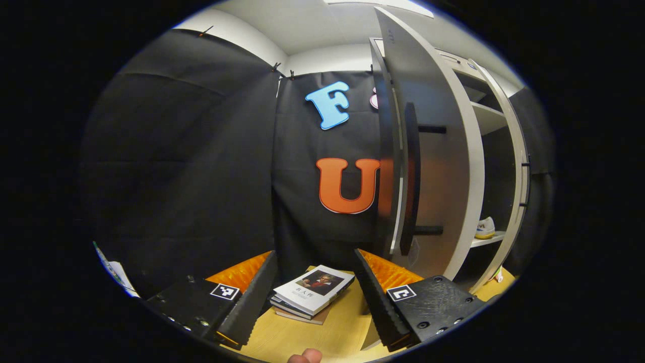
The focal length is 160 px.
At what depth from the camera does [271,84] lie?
0.773 m

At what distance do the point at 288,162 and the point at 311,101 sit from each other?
45.7 centimetres

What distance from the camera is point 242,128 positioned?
64.9 cm

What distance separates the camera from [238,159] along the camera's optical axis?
645 millimetres

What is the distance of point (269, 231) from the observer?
0.810m

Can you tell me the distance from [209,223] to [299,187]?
49.4cm

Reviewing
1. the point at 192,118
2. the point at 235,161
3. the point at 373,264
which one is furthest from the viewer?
the point at 235,161

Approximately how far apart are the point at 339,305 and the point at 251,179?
0.714m

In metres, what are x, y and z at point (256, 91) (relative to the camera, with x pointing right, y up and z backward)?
(-0.350, 0.568, -0.683)

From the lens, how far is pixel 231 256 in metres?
0.593

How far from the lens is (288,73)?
0.903m

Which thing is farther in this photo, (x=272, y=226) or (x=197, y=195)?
(x=272, y=226)

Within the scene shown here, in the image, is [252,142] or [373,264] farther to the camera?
[252,142]

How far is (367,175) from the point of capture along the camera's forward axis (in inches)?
31.32

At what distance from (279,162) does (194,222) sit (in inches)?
21.69

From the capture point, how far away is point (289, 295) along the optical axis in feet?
1.198

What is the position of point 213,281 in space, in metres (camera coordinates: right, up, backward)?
(-0.072, -0.074, -0.070)

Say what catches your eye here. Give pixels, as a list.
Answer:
- yellow sole (485, 227)
